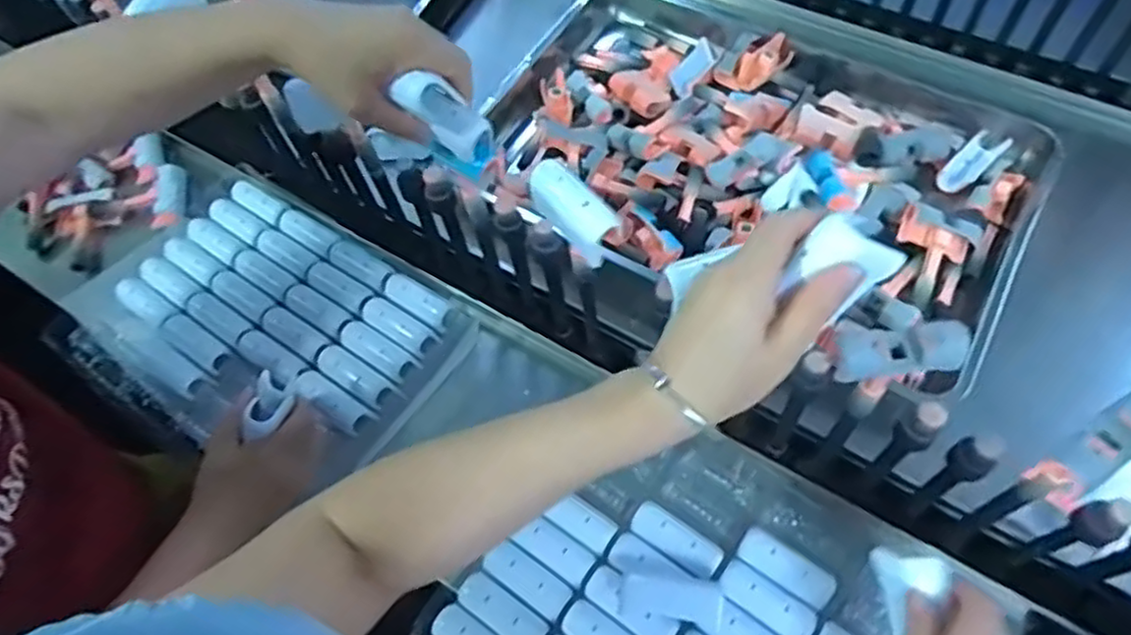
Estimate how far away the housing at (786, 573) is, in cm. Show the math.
Opposite edges: (743, 538), (831, 598)
Actual size ≈ 8.4 cm
Size in the image = √((831 - 743)² + (598 - 538)²) = 107 px
Focal length ≈ 720 px
Distance from the camera = focal length × actual size / size in the image = 720 × 8.4 / 107 = 56.5 cm
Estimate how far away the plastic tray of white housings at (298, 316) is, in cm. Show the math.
Opposite edges: (151, 241), (386, 444)
Actual size ≈ 30.5 cm
Size in the image = √((386 - 151)² + (444 - 241)²) = 311 px
Distance from the camera = focal length × actual size / size in the image = 720 × 30.5 / 311 = 70.6 cm
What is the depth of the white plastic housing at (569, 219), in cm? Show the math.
Opposite edges: (529, 175), (603, 252)
Actual size ≈ 7.3 cm
Size in the image = √((603 - 529)² + (252 - 175)²) = 107 px
Distance from the camera = focal length × actual size / size in the image = 720 × 7.3 / 107 = 49.1 cm
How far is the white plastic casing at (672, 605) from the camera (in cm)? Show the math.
Opposite edges: (619, 588), (723, 612)
Actual size ≈ 8.0 cm
Size in the image = √((723 - 619)² + (612 - 588)²) = 107 px
Distance from the camera = focal length × actual size / size in the image = 720 × 8.0 / 107 = 53.8 cm
